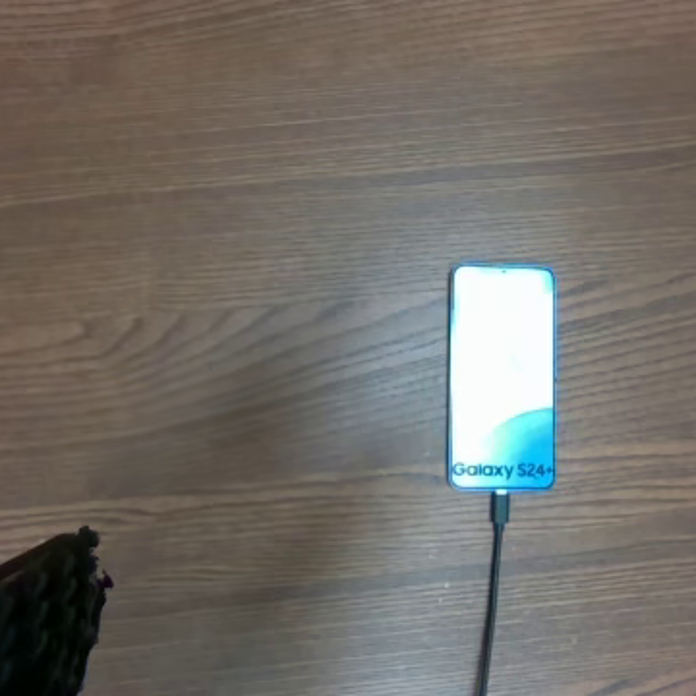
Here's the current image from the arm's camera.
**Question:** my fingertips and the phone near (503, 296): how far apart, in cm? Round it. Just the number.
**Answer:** 37

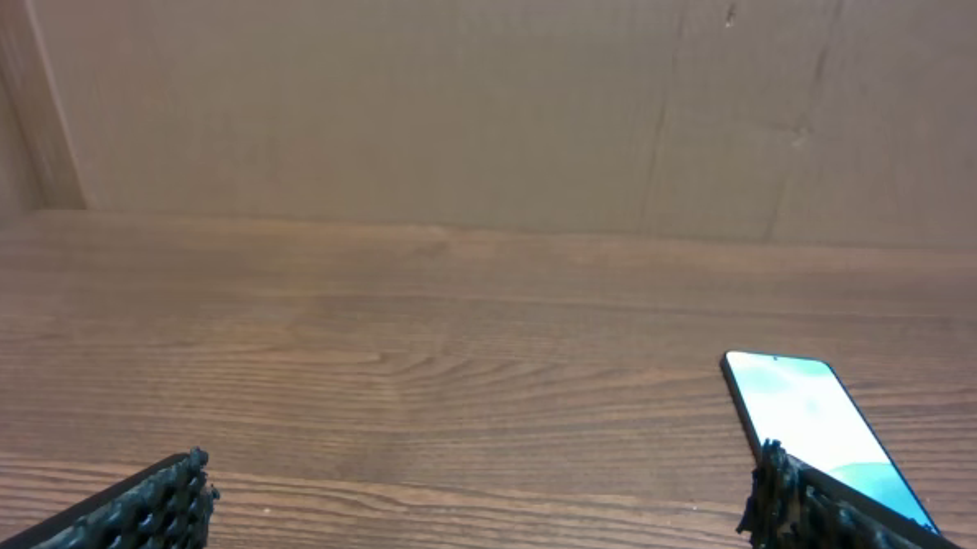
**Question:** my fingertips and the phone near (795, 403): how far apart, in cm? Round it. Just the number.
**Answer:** 34

